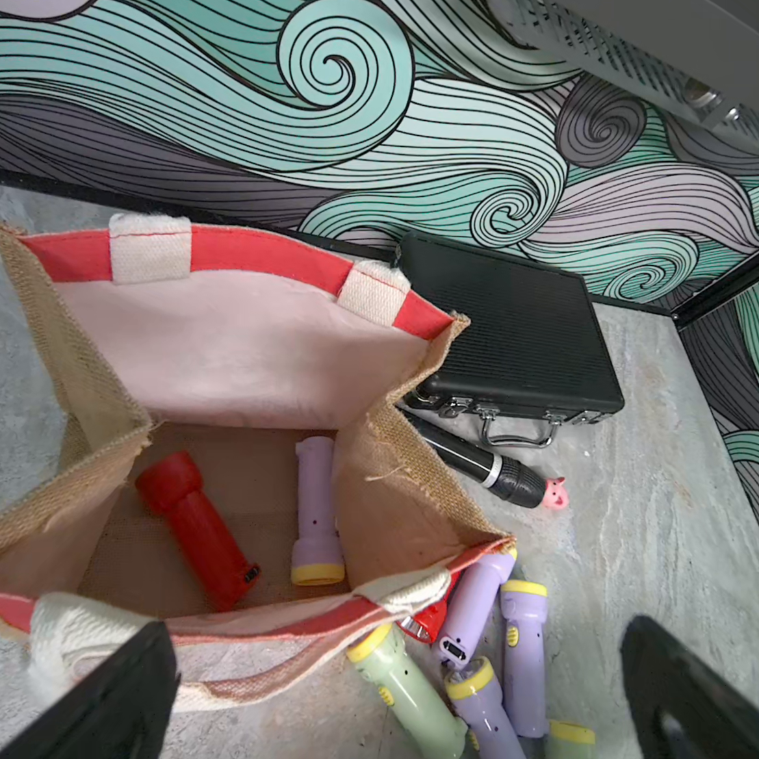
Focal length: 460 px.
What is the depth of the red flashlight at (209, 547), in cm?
34.4
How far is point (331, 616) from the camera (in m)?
0.209
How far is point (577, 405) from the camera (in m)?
0.572
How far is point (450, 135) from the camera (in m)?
0.528
